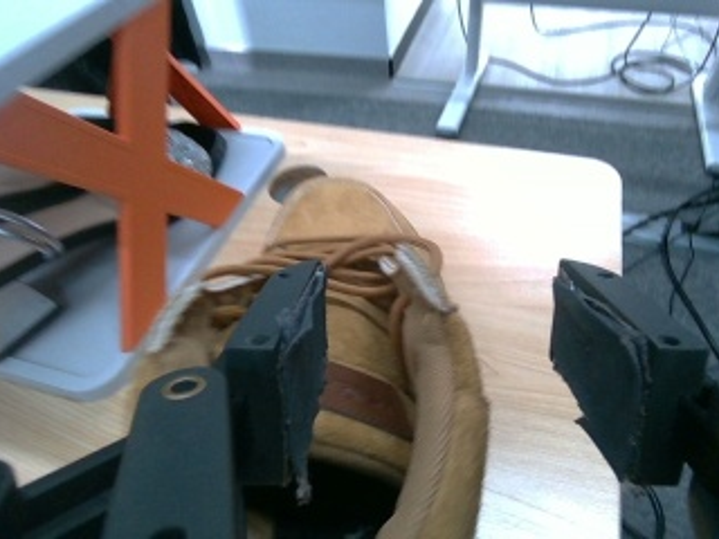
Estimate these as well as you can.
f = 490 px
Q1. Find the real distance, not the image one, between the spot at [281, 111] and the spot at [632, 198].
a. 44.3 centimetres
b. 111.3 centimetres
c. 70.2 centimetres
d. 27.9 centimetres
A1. b. 111.3 centimetres

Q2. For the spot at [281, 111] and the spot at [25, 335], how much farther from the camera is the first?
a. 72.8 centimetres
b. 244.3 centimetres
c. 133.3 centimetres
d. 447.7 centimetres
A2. c. 133.3 centimetres

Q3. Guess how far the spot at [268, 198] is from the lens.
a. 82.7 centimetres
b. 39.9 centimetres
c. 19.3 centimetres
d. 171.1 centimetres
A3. b. 39.9 centimetres

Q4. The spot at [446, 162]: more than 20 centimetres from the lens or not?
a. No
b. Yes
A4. b. Yes

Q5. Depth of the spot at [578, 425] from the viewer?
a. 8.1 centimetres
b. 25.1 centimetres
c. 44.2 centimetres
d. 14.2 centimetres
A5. b. 25.1 centimetres

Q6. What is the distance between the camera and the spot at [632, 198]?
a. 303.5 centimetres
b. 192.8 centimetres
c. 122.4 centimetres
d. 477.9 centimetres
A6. c. 122.4 centimetres

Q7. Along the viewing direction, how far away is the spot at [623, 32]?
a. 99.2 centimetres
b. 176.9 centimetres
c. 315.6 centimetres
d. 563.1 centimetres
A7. b. 176.9 centimetres

